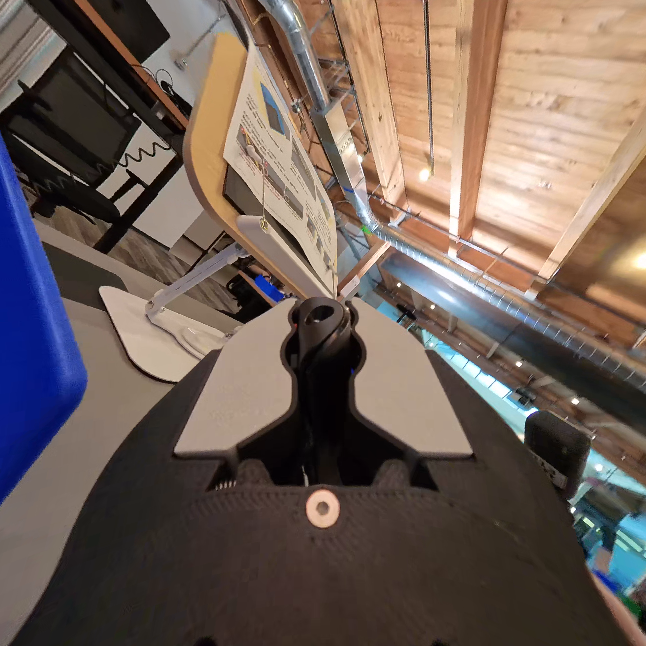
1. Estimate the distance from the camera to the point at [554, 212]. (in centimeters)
Somewhere near 300 centimeters.
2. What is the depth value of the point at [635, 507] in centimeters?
I'd estimate 469 centimeters.
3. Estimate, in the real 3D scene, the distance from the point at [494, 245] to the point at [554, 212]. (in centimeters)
Best guess: 112 centimeters.
